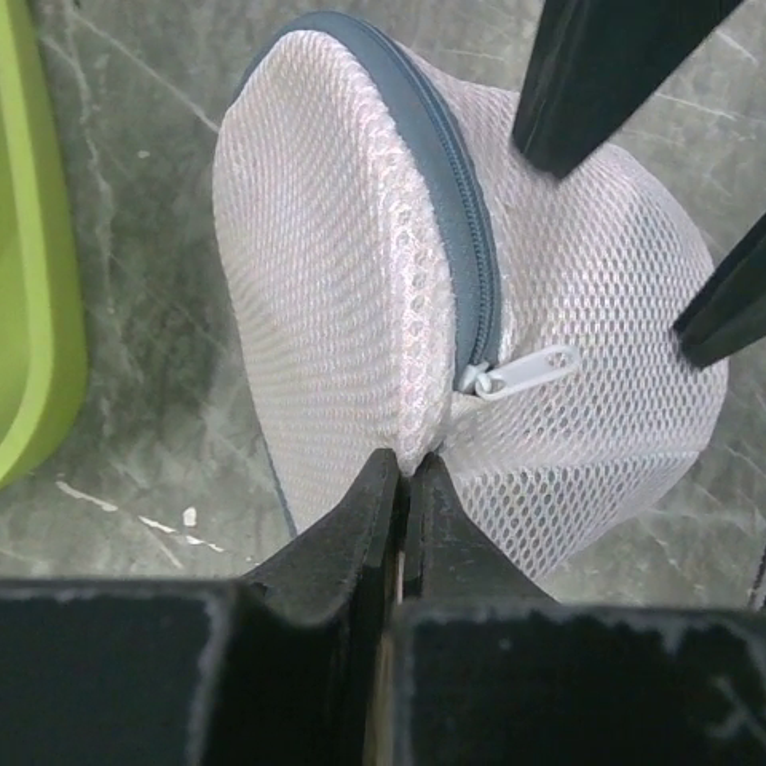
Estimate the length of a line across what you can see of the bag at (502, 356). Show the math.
Actual size ≈ 16.9 cm
Opposite edges: (216, 221), (700, 450)
Size in the image = √((700 - 216)² + (450 - 221)²) = 535 px
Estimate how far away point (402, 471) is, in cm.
13.0
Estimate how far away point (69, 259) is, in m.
0.296
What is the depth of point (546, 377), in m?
0.154
